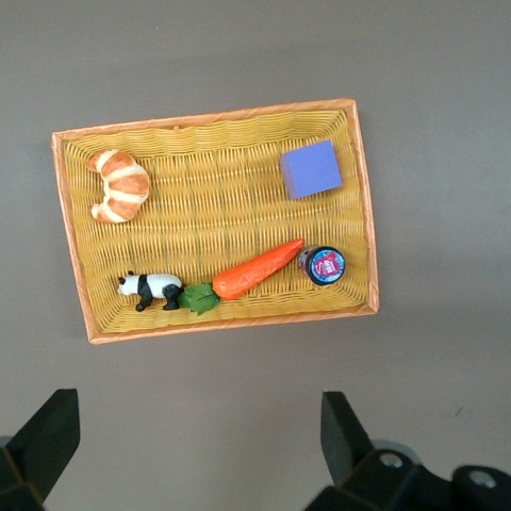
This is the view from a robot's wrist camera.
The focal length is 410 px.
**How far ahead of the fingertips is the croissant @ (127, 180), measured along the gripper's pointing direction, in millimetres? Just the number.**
392

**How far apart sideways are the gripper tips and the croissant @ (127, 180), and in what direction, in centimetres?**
left by 12.0

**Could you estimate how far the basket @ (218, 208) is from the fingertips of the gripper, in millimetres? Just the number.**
450

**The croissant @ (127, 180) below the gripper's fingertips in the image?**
no

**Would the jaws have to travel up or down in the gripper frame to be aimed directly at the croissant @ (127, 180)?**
up

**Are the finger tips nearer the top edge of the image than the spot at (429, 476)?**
yes

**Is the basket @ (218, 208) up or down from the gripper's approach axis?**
up

